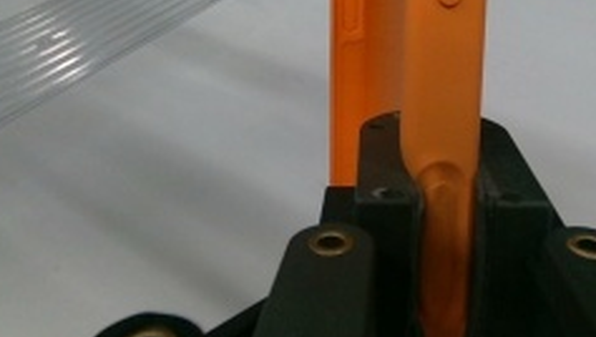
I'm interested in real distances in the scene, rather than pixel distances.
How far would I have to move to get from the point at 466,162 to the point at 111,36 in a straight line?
30.8cm.
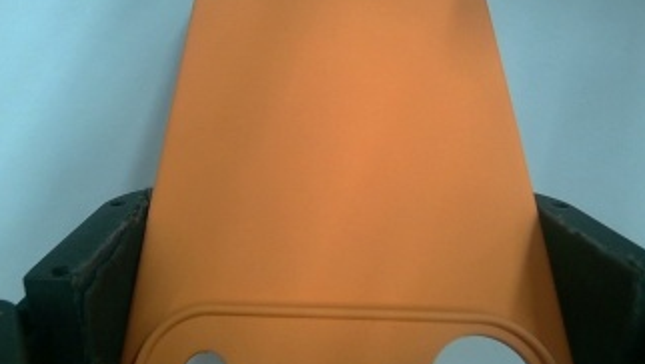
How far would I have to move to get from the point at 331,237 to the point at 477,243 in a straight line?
2.4cm.
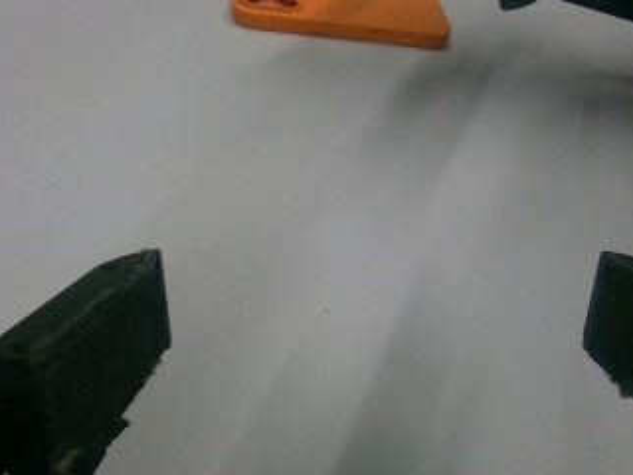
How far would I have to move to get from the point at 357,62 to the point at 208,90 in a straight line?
9.9cm.
